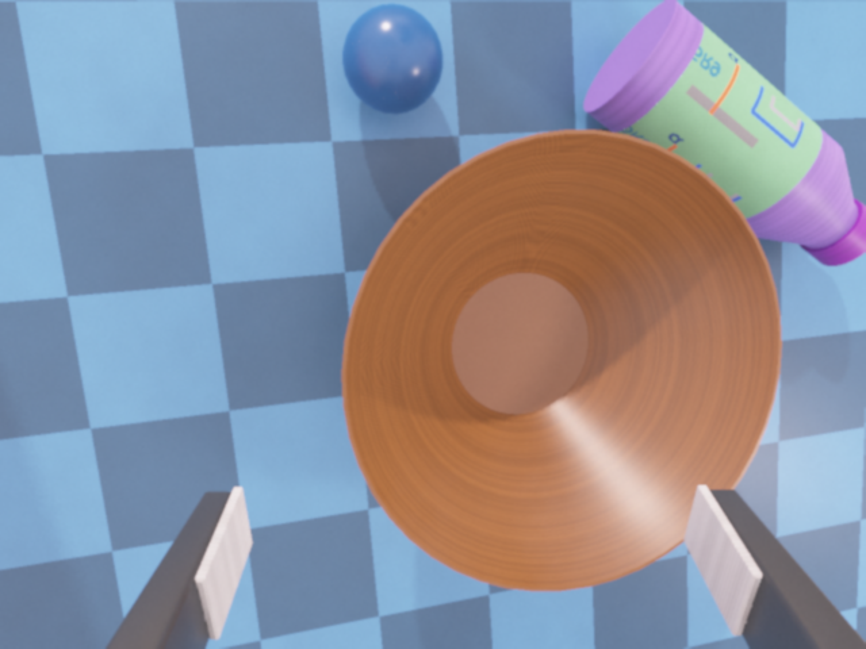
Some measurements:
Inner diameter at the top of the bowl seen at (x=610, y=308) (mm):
173
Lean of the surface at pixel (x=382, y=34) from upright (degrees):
68
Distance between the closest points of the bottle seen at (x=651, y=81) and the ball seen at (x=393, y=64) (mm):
65
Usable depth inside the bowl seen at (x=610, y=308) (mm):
61
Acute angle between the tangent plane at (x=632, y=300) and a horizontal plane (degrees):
47
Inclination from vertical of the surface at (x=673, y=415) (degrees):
41
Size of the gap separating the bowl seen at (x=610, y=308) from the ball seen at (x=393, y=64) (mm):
43
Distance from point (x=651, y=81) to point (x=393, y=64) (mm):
99
